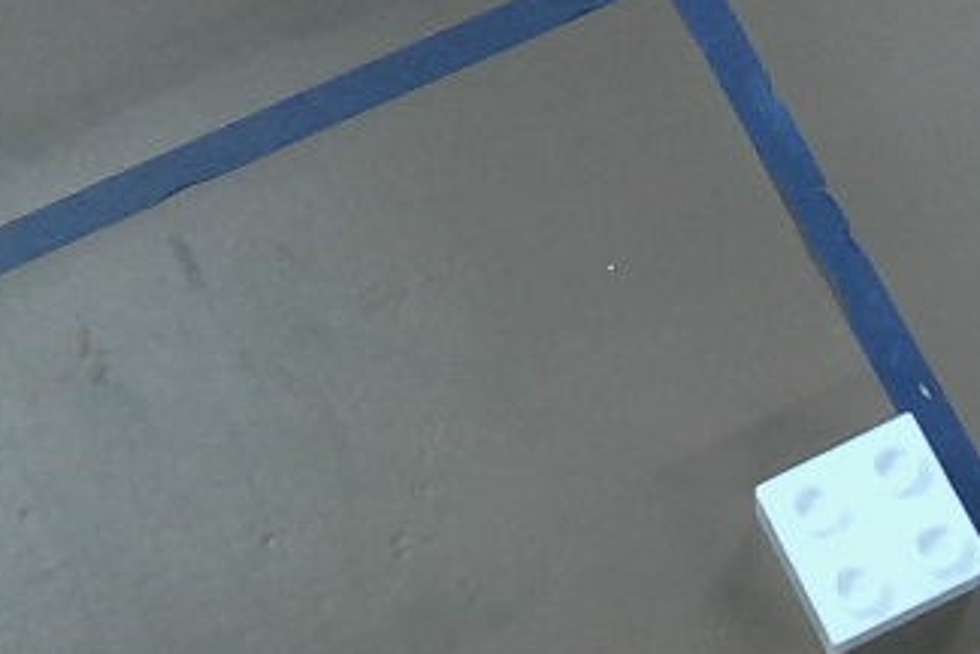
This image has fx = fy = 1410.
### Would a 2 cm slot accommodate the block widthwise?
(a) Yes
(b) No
b

